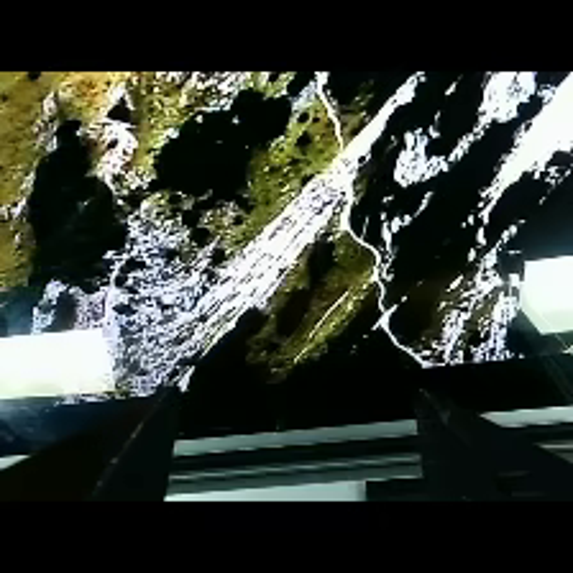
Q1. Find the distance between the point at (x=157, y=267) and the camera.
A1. about 36.7 centimeters

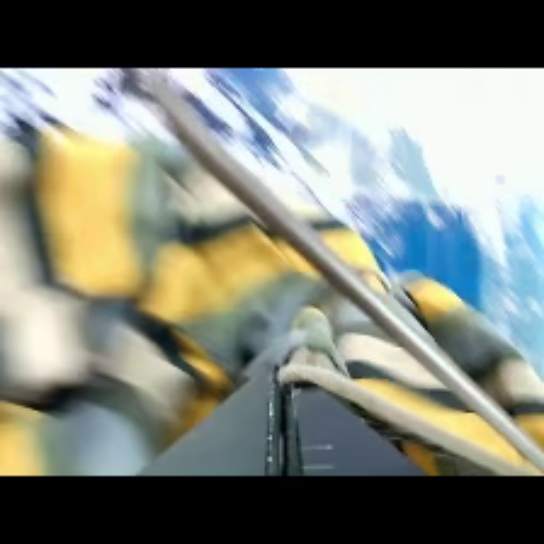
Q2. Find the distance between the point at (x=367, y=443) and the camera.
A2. about 10.9 centimeters

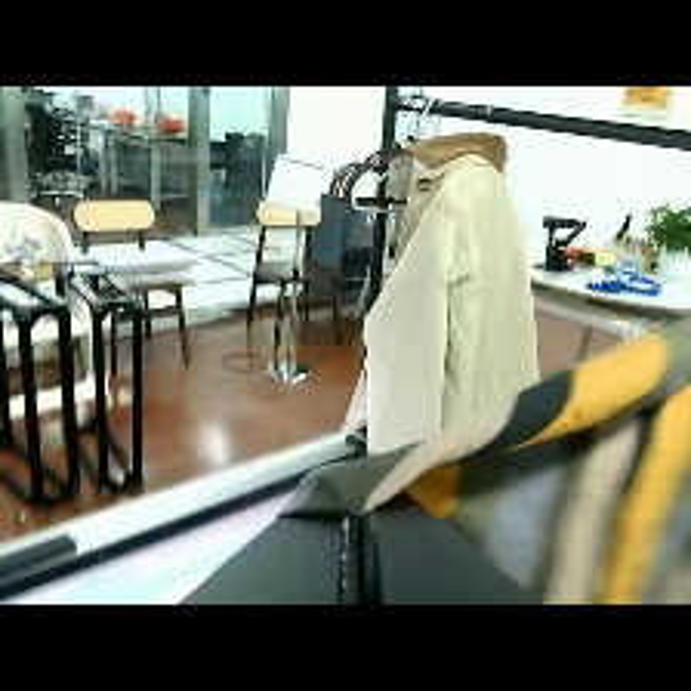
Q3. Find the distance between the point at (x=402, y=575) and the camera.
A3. about 10.8 centimeters

